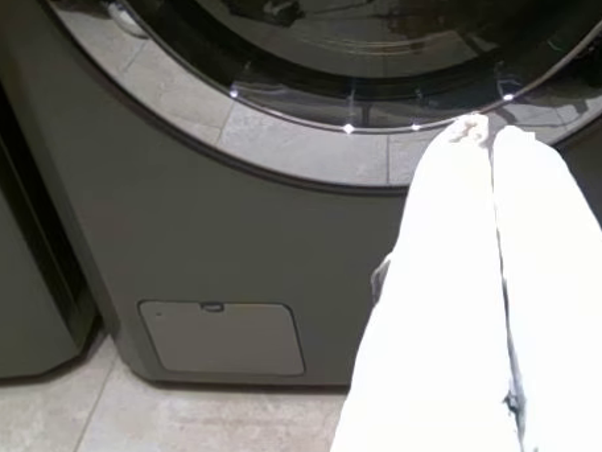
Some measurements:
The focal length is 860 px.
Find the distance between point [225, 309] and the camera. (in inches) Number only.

35.1

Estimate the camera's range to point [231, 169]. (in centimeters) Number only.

76.6

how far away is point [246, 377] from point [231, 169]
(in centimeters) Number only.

28.6

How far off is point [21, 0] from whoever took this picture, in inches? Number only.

27.3

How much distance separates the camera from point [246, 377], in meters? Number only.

0.960

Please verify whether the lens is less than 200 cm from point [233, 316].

Yes.

